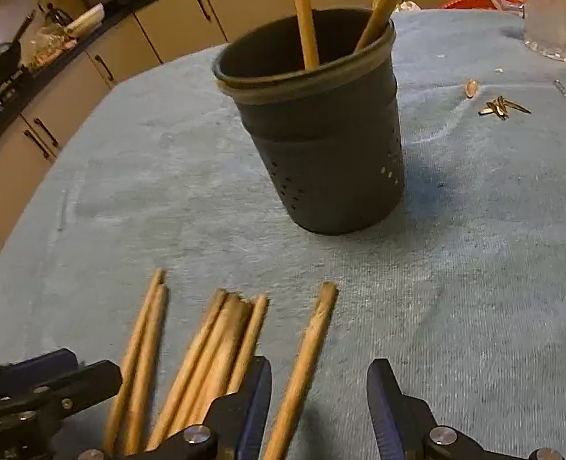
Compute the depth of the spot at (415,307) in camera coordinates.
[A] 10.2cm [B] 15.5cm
B
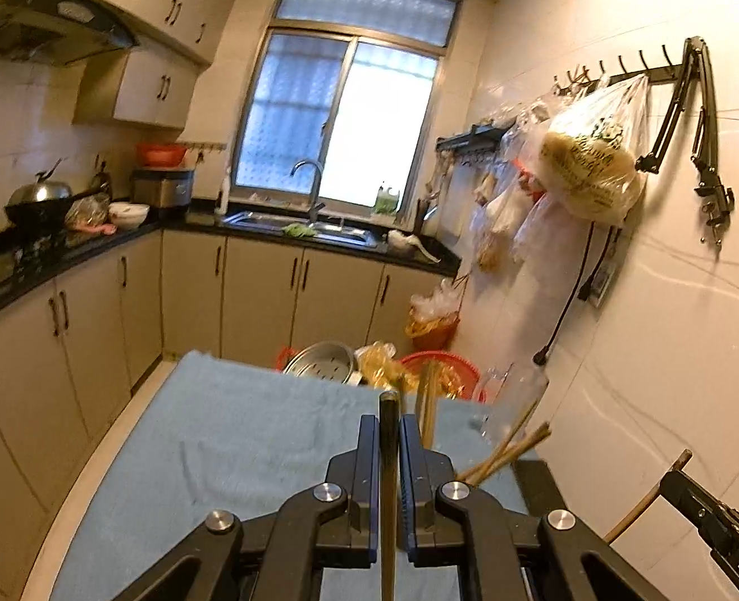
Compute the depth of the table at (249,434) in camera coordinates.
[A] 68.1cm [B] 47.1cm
B
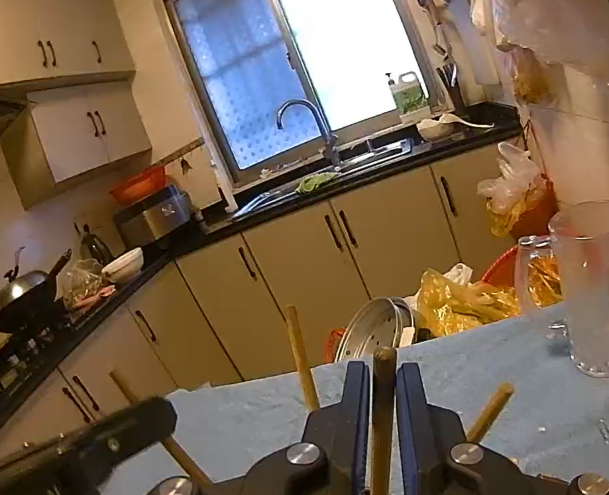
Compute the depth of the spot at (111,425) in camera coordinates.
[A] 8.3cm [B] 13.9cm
B
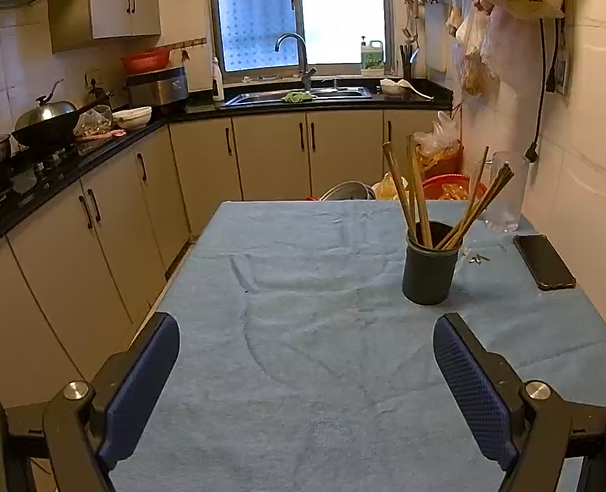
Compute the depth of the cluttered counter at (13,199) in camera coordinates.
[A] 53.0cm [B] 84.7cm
B
